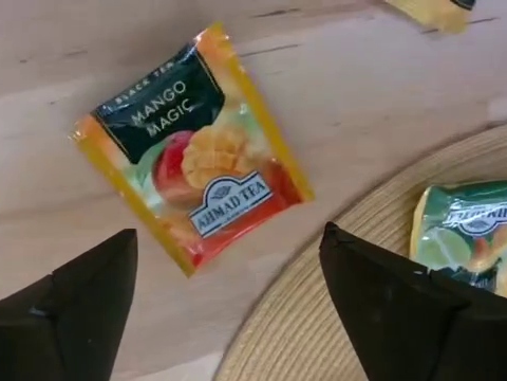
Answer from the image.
If someone said the orange mango tea sachet at (192, 146) is to the right of the green sachet at (475, 223) in this photo, would they be wrong? Answer: yes
Turn this photo upside down. Is the gripper then to the left or right of the green sachet at (475, 223)? Answer: right
Which of the green sachet at (475, 223) or the orange mango tea sachet at (192, 146) leaves more empty space between itself and the top of the image? Answer: the green sachet
